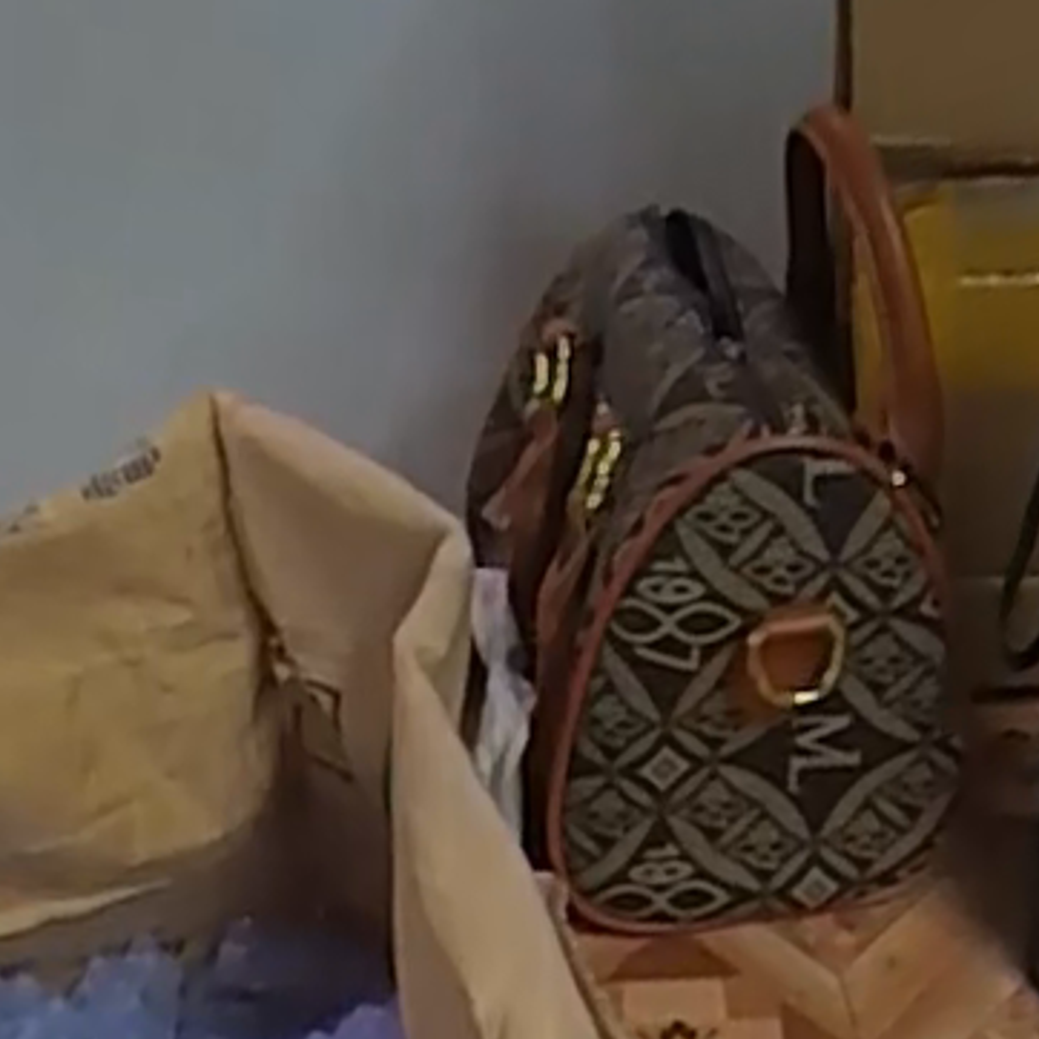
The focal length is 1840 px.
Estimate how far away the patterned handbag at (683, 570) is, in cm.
61.5
